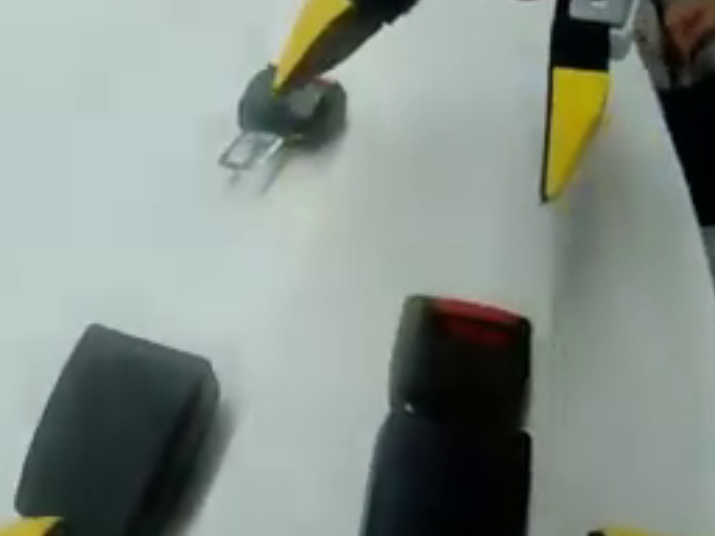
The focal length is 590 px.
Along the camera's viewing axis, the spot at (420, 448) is 17 centimetres out.
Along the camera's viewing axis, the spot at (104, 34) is 39 centimetres out.
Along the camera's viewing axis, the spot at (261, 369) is 22 centimetres out.
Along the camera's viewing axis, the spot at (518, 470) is 17 centimetres out.
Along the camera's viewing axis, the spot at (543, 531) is 19 centimetres out.
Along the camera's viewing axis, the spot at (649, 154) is 36 centimetres out.
